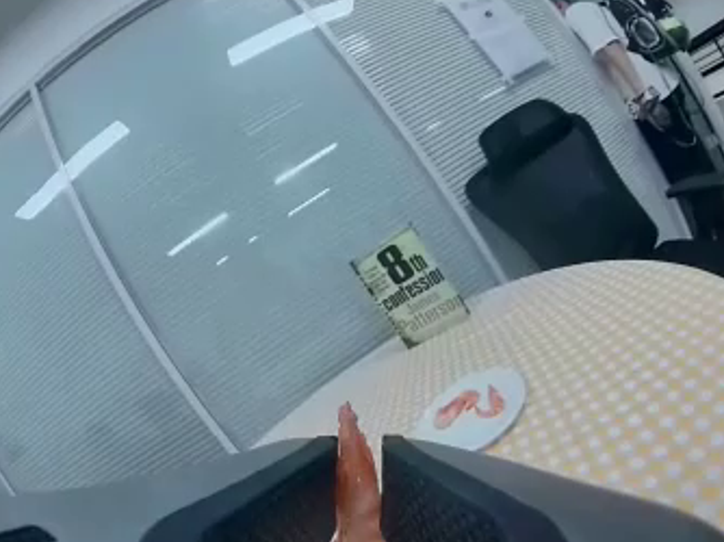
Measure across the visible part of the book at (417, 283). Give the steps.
Physical size ≈ 16.0 cm
Edges: (382, 308), (439, 269)
Apparent size = √((439 − 382)² + (308 − 269)²) = 69 px
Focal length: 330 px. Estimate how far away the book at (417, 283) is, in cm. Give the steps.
Distance from the camera = focal length × physical size / apparent size = 330 × 16.0 / 69 = 76.5 cm
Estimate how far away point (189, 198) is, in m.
0.996
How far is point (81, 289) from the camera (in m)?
0.938
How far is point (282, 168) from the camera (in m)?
1.035
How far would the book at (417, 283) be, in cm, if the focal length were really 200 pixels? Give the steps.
Distance from the camera = focal length × physical size / apparent size = 200 × 16.0 / 69 = 46.4 cm
